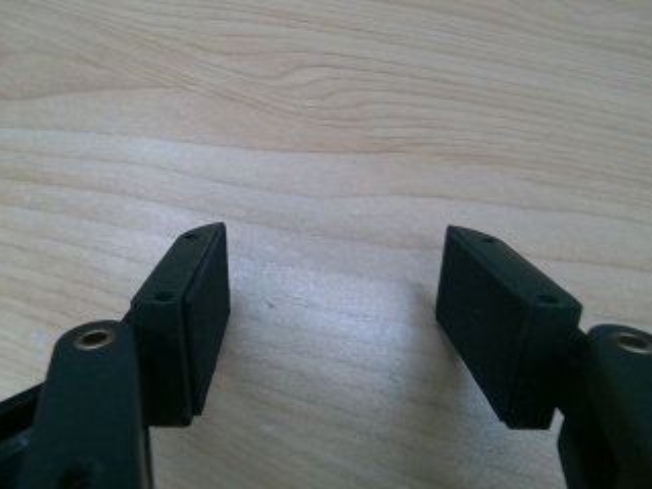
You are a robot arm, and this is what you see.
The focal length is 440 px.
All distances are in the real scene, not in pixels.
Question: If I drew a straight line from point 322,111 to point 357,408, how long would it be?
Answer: 90 millimetres

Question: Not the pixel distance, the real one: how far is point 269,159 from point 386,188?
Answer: 35 millimetres

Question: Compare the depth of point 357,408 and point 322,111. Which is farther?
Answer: point 322,111

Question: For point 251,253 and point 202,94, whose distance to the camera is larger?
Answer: point 202,94

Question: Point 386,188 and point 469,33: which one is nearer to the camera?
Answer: point 386,188

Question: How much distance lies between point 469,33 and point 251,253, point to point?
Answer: 117 millimetres

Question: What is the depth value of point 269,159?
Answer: 130 millimetres

